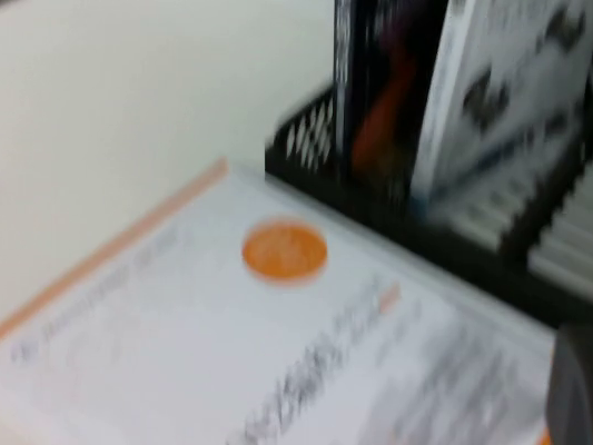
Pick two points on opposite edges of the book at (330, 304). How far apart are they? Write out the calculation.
Real span ≈ 26.2 cm
Opposite edges: (28, 304), (503, 304)
Span in pixels = 503 - 28 = 475 px
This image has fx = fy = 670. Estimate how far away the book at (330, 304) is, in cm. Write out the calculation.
Depth = focal length * real span / span in pixels = 670 * 26.2 / 475 = 37.0 cm
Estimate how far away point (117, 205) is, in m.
0.497
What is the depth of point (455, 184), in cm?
47.8
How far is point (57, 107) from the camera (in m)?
0.565
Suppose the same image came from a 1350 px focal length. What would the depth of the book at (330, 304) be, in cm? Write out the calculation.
Depth = focal length * real span / span in pixels = 1350 * 26.2 / 475 = 74.5 cm
